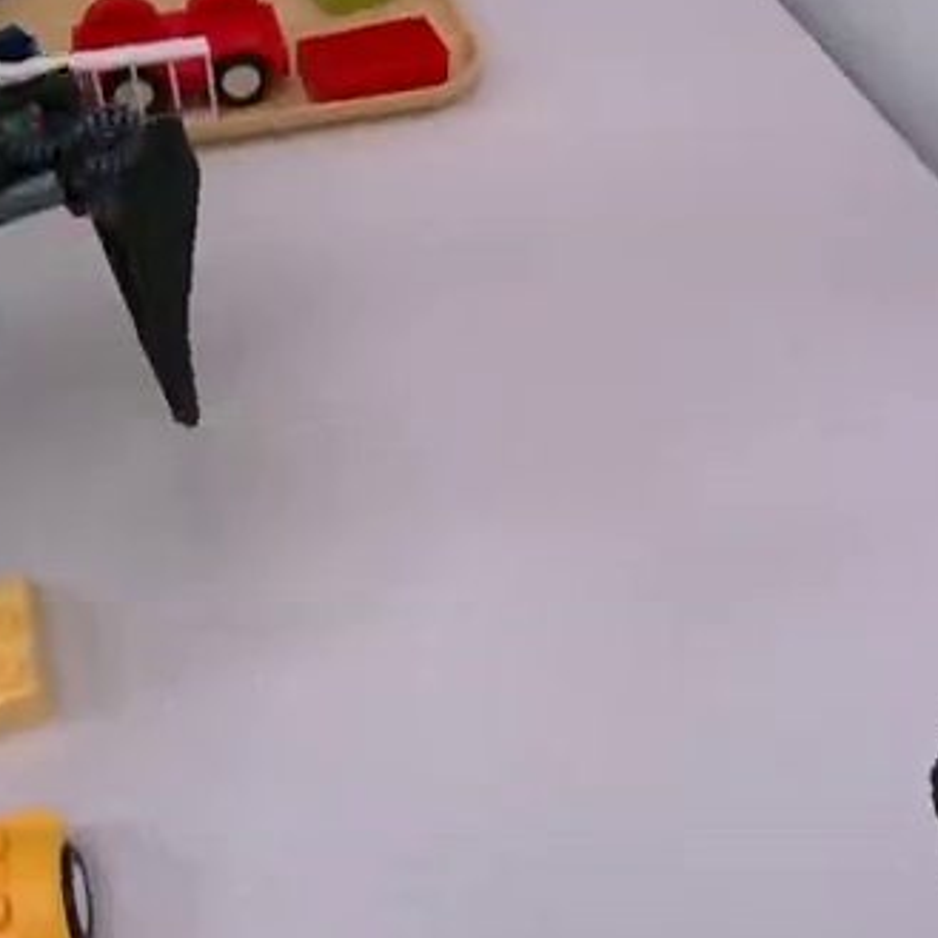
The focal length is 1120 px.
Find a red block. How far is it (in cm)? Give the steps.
Position in the image: (400, 55)
Opposite edges: (300, 76), (445, 47)
Span in the image = √((445 − 300)² + (76 − 47)²) = 148 px
True span ≈ 6.8 cm
Distance from the camera = focal length × true span ÷ span in the image = 1120 × 6.8 ÷ 148 = 51.5 cm
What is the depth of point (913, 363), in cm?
42.9
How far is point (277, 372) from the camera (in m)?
0.416
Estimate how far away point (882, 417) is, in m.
0.411
